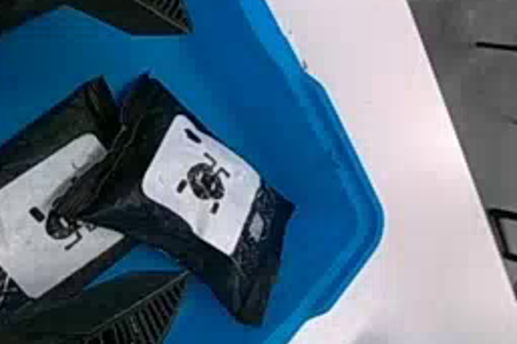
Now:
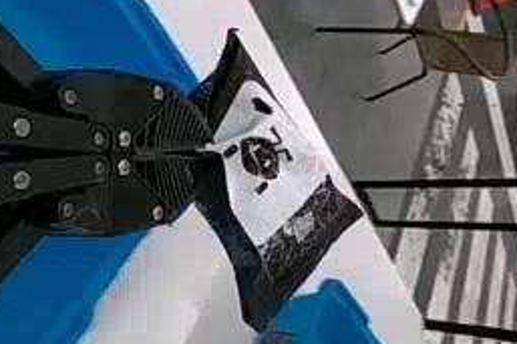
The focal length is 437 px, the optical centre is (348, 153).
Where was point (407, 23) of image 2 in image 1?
out of view
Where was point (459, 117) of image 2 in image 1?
out of view
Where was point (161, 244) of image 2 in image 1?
hidden
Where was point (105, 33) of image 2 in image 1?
[276, 112]
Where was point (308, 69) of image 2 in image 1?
[461, 85]
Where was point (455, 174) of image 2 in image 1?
out of view
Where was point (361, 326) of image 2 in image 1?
out of view
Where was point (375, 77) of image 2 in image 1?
out of view
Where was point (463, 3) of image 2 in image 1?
out of view
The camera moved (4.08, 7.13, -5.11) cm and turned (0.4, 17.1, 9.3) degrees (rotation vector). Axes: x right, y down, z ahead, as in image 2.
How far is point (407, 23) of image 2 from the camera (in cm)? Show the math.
In image 1: out of view, so can't triangulate
Estimated depth ≈ 107.1 cm
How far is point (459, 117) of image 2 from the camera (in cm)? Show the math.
In image 1: out of view, so can't triangulate
Estimated depth ≈ 403.2 cm
